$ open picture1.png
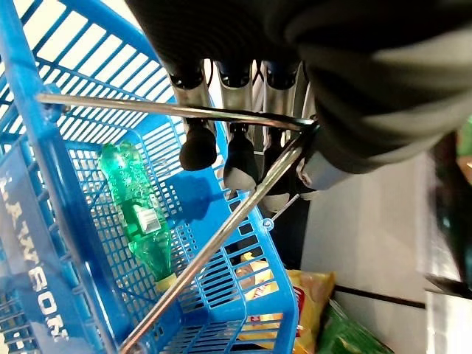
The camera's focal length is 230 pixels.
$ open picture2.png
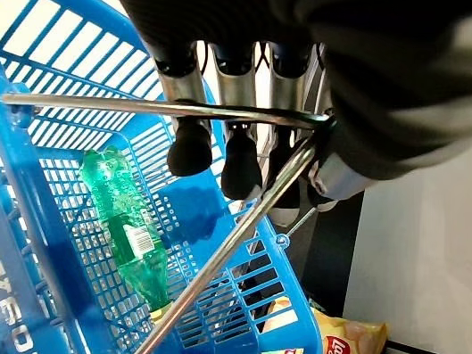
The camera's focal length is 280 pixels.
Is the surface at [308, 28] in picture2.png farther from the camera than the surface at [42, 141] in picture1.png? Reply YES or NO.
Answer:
NO
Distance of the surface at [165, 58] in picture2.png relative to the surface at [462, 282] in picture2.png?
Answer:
around 55.0 centimetres
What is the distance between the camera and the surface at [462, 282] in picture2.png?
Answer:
around 42.8 centimetres
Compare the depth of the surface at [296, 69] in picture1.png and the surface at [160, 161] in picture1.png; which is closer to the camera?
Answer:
the surface at [296, 69] in picture1.png
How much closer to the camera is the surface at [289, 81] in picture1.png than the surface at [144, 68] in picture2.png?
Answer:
22.9 centimetres
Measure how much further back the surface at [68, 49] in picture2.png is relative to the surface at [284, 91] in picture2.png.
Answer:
around 13.5 centimetres
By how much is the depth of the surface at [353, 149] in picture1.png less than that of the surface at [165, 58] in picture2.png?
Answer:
3.2 centimetres
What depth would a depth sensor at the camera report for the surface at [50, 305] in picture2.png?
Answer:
around 15.6 centimetres
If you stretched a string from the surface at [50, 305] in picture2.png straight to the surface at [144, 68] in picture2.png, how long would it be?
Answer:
around 26.6 centimetres
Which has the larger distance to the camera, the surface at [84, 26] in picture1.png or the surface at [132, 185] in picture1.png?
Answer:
the surface at [132, 185] in picture1.png
